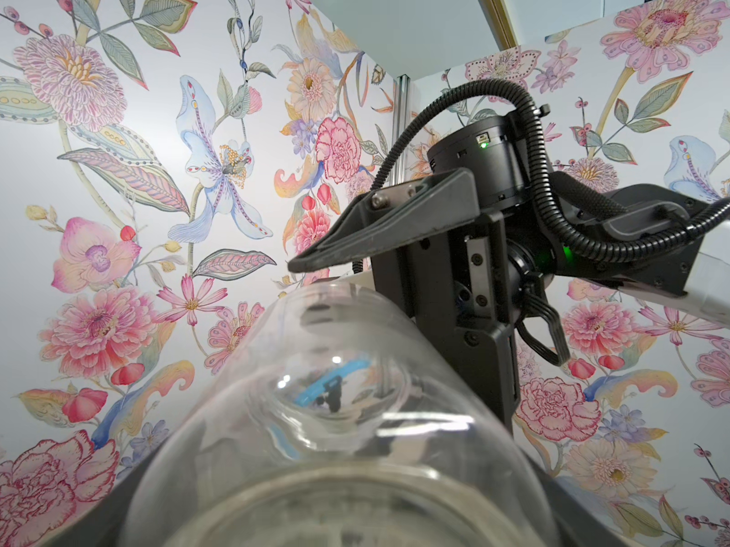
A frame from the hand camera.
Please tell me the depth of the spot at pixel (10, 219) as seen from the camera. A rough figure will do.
30 centimeters

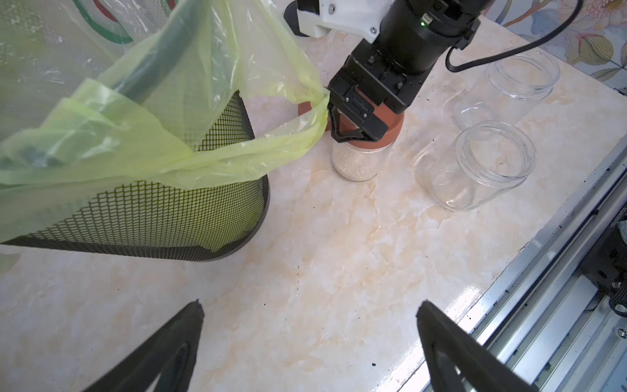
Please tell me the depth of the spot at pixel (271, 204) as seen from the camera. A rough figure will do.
35 centimeters

